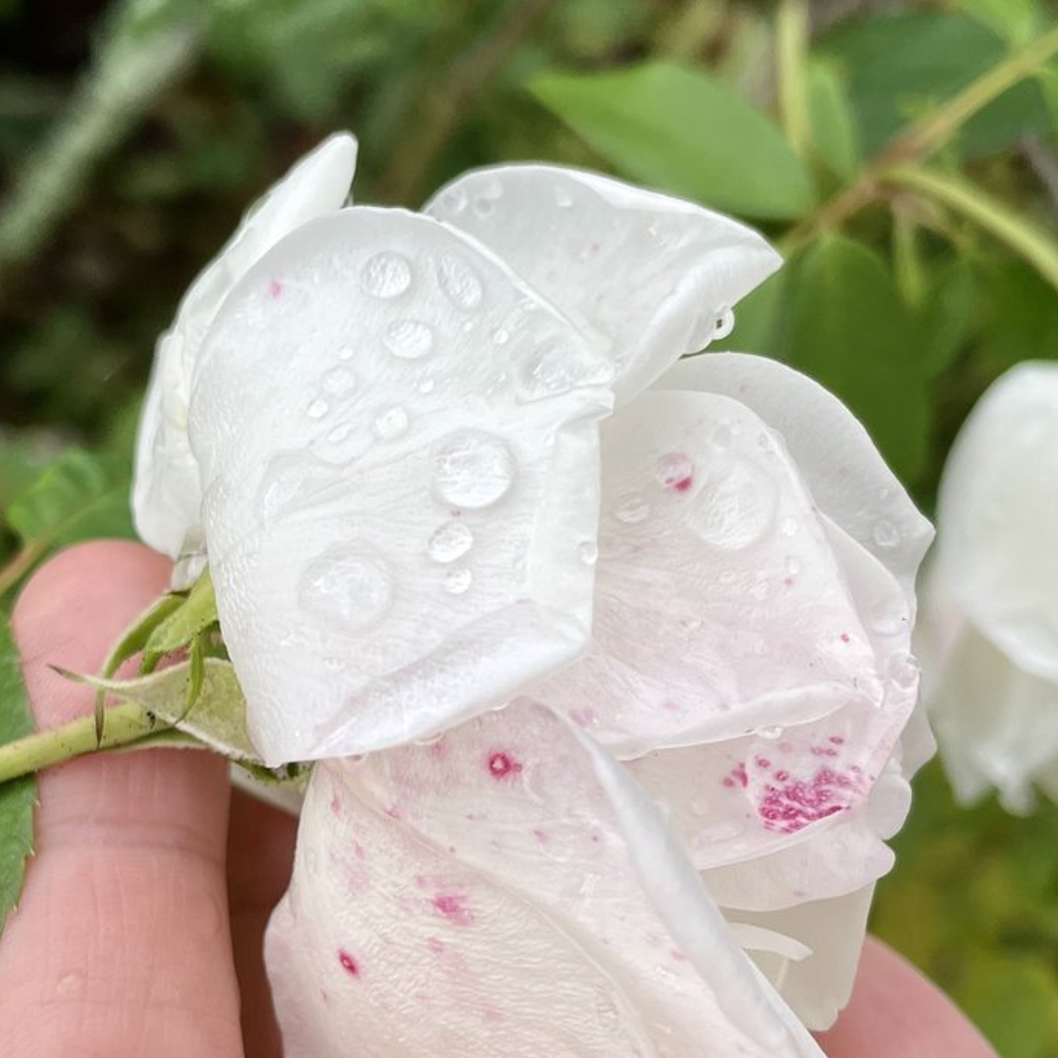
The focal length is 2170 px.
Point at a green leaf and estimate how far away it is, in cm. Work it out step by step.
Position in the image: (680, 134)
Edges: (540, 76), (810, 193)
Size in pixels = sqrt((810 - 540)^2 + (193 - 76)^2) = 294 px
Real size ≈ 2.9 cm
Distance = focal length * real size / size in pixels = 2170 * 2.9 / 294 = 21.4 cm
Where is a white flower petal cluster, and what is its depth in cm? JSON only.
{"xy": [545, 687], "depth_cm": 15.0}
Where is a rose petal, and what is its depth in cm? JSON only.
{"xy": [523, 987], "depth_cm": 15.6}
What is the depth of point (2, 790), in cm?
17.6
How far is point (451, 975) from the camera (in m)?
0.158
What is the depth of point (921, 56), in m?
0.248
